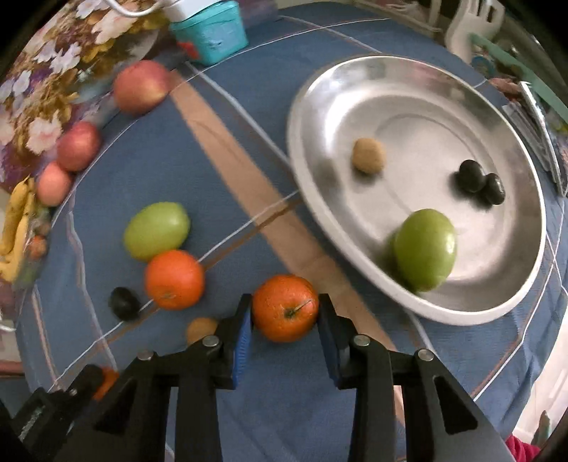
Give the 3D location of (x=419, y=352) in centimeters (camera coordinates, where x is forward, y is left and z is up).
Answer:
(6.6, -5.4, -4.3)

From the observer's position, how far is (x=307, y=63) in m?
0.176

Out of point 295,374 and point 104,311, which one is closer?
point 295,374

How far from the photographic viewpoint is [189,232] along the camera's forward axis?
15.0 centimetres

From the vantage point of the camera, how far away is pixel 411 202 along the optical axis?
132mm

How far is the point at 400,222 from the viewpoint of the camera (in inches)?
5.10

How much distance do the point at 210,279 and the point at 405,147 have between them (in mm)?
177

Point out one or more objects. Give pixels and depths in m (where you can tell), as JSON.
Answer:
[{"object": "dark plum", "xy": [123, 302], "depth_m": 0.130}, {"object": "green fruit", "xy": [156, 231], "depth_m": 0.124}, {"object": "small brown fruit", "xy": [201, 329], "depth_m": 0.116}, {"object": "steel plate", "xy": [525, 280]}]

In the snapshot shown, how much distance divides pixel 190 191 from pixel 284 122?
3.67 inches

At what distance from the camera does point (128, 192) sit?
0.170m

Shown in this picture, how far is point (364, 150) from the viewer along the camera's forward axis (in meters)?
0.127

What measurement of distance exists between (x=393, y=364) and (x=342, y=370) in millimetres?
21

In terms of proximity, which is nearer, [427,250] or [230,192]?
[427,250]

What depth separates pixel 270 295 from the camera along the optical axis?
0.349 ft

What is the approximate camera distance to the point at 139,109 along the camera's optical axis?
18.5 centimetres

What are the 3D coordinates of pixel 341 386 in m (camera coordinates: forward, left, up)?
(0.066, -0.021, -0.052)

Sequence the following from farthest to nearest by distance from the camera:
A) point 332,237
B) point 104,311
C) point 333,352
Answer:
point 104,311 > point 332,237 > point 333,352

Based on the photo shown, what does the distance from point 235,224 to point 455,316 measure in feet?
0.482
